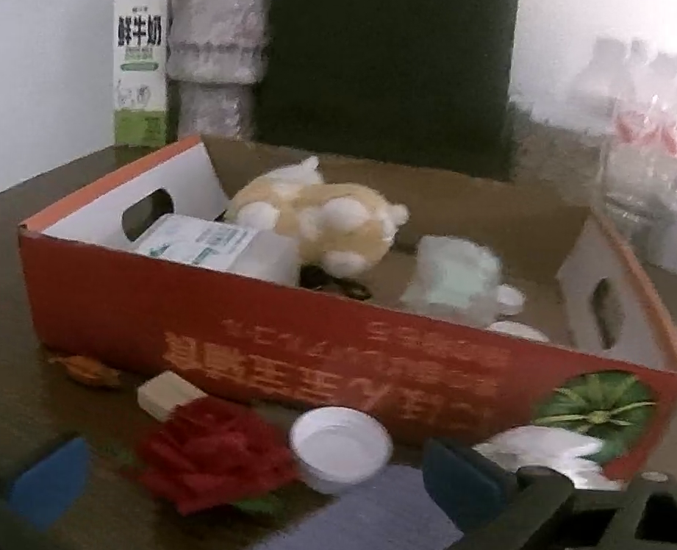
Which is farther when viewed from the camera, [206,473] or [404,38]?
[404,38]

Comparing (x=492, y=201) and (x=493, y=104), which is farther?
(x=493, y=104)

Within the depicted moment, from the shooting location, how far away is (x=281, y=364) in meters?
0.240

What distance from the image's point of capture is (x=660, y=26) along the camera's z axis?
0.533 metres

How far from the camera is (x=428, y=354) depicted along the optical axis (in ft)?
0.724

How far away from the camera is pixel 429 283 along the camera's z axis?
30.8 cm

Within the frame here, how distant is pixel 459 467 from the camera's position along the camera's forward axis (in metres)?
0.111

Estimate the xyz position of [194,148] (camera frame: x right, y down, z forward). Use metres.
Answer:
(-0.115, -0.105, 0.428)

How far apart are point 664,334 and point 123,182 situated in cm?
32.9

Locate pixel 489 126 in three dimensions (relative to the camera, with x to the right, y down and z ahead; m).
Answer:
(0.158, -0.153, 0.536)

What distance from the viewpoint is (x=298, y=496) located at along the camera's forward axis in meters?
0.213

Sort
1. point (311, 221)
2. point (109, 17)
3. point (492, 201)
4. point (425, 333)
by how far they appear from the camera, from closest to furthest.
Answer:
point (425, 333) → point (311, 221) → point (492, 201) → point (109, 17)

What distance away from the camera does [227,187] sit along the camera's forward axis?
46.0 cm

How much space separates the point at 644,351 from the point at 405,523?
15.5cm

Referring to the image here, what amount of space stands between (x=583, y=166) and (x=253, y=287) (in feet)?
1.461

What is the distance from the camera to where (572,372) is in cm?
21.0

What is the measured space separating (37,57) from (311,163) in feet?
2.166

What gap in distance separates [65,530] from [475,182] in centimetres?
36.0

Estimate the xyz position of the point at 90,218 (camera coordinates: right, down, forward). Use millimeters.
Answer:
(-144, -35, 297)

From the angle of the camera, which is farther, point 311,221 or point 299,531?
point 311,221

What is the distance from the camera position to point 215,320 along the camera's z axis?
23.7 cm

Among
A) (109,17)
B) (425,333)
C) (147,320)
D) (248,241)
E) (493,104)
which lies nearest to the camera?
(425,333)

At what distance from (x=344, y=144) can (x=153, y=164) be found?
265mm
